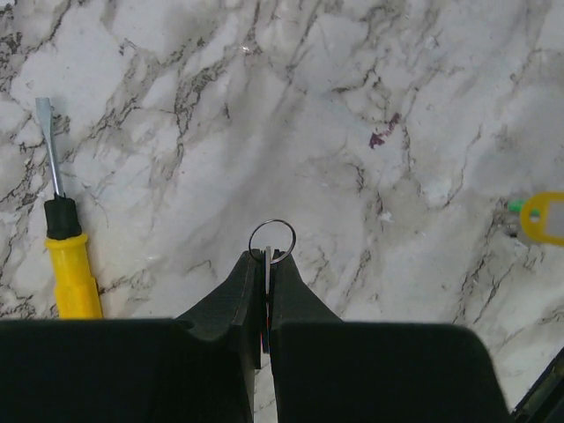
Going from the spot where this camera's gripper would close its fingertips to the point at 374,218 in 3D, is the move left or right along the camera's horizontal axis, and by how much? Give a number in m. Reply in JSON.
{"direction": "right", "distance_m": 0.060}

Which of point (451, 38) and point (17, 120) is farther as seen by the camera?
point (451, 38)

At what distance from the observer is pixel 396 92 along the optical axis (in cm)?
19.6

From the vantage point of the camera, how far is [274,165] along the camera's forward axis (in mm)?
193

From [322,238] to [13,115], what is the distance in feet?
0.567

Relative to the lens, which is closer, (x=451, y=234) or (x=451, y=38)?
(x=451, y=38)

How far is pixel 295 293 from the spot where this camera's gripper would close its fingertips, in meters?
0.056

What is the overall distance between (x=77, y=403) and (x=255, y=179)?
0.552ft

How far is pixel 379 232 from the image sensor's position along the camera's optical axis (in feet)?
0.690

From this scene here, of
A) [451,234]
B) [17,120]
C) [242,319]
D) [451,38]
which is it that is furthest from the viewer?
[451,234]

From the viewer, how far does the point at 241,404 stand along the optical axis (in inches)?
2.81

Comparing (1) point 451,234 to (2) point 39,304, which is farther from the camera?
(1) point 451,234

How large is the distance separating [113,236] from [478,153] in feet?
0.719

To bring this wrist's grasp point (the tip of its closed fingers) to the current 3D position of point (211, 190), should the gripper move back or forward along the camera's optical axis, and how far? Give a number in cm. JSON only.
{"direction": "forward", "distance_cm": 4.2}

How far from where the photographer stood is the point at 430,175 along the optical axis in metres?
0.208

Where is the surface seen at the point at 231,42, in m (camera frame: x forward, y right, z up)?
(0.178, -0.028, 0.090)

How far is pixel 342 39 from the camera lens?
186 millimetres

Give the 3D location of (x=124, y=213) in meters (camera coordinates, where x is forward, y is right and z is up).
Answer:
(0.186, -0.087, 0.001)

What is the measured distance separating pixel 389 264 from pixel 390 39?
0.131 metres

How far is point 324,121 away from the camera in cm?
19.3

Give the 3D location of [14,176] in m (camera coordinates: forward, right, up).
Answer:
(0.175, -0.139, 0.020)

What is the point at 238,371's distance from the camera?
6.2cm

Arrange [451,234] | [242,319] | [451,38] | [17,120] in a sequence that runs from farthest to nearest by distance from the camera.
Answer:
[451,234]
[451,38]
[17,120]
[242,319]

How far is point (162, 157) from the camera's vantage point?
184 mm

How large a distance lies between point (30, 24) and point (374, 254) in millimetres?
216

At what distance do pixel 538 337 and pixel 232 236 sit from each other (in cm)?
23.0

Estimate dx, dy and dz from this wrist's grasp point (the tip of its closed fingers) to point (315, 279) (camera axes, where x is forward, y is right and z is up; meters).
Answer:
(0.061, 0.026, -0.020)
